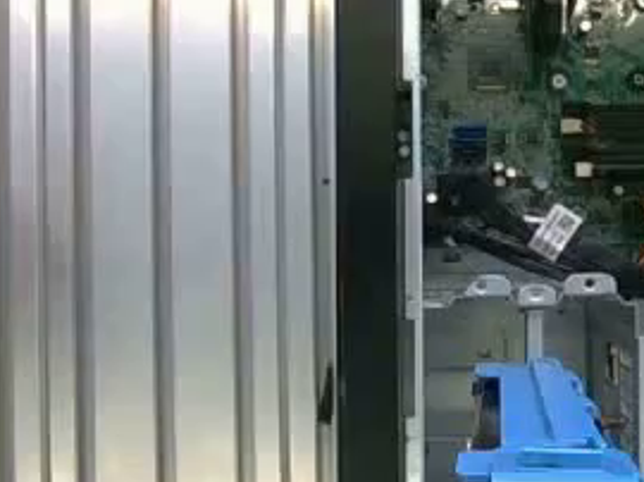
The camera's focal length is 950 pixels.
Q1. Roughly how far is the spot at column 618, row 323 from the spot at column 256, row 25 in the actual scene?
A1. 25.3cm

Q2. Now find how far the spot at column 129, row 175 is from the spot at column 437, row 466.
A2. 20.9cm

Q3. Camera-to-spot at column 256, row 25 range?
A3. 48.5cm

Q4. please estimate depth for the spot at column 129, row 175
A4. 49.3cm

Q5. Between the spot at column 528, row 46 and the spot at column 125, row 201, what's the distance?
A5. 21.3cm

